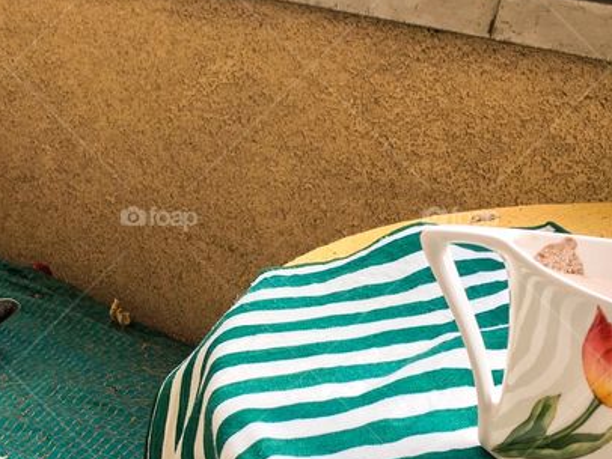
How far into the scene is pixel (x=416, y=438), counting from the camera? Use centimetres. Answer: 53.1 cm
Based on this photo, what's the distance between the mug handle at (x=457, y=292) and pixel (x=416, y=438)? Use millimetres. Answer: 54 mm
